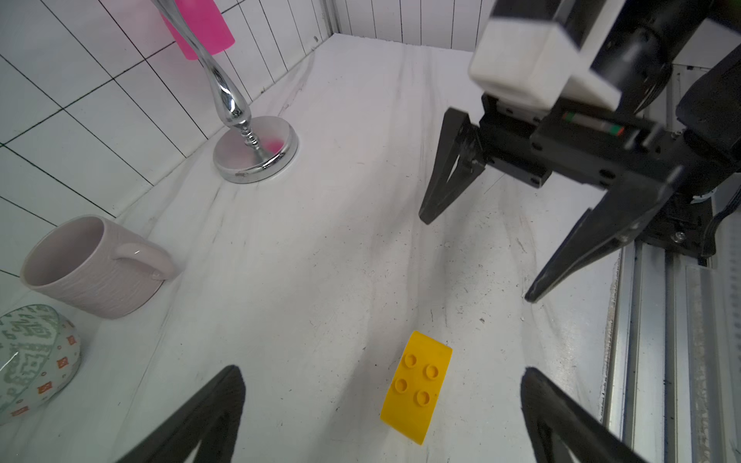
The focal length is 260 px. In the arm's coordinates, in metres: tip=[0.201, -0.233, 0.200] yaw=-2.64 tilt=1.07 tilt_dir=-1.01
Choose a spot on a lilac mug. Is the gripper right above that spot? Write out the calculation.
Lilac mug: pixel (93, 266)
Where the gripper would land: (398, 400)
Error right in the image ~ -0.325 m
Error up in the image ~ 0.119 m
Image right, in the arm's axes = (cos(yaw), sin(yaw)) = (cos(-2.64), sin(-2.64)) = (-0.877, -0.481)
Image up, in the arm's axes = (-sin(yaw), cos(yaw)) = (0.481, -0.877)
Move = error right * image right + error up * image up = -0.325 * (-0.877, -0.481) + 0.119 * (0.481, -0.877) = (0.342, 0.052) m
New position = tip + move = (0.201, -0.233) + (0.342, 0.052) = (0.543, -0.181) m
Length of the move = sqrt(0.342**2 + 0.052**2) = 0.346 m
Lined up (within 0.02 m)? 0.346 >= 0.02, so no
